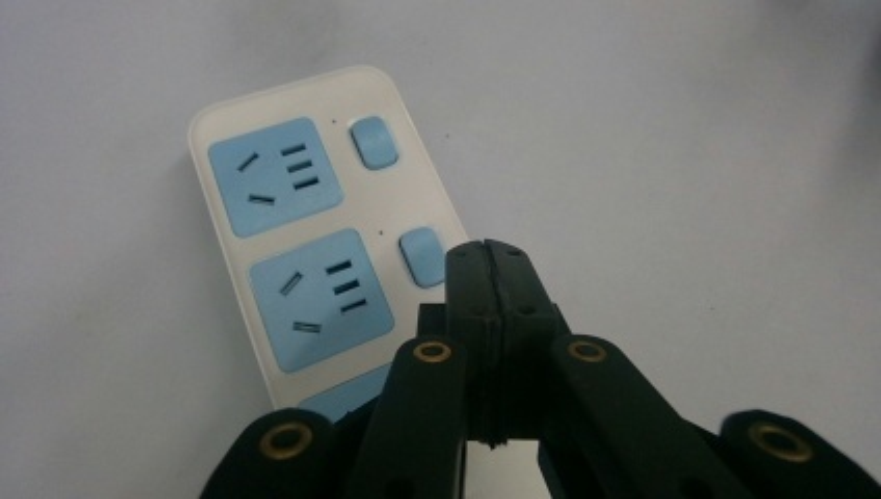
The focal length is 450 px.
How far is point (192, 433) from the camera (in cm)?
14.3
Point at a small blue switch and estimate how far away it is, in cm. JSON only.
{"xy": [370, 136], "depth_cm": 15.0}
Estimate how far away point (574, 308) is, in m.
0.17
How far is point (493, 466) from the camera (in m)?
0.11
